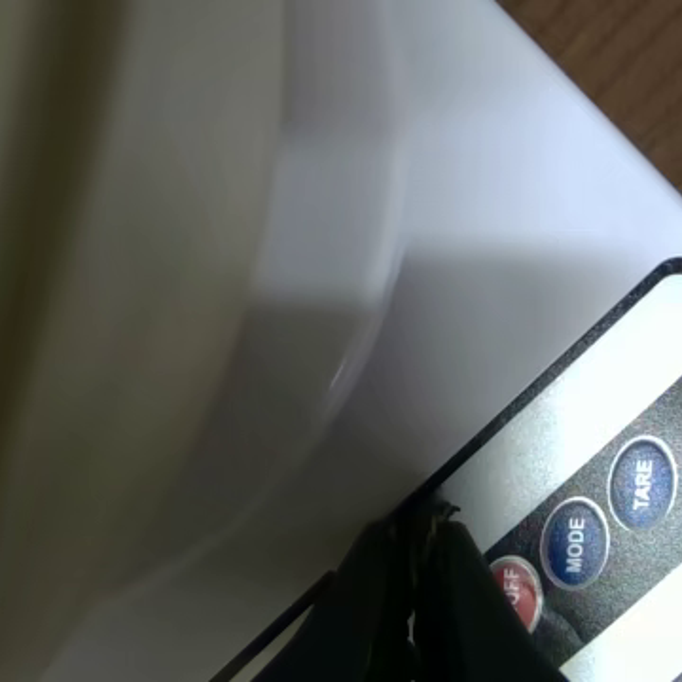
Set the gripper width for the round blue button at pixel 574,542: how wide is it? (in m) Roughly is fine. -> approx. 0.01 m
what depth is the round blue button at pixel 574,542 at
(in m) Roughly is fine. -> approx. 0.10 m
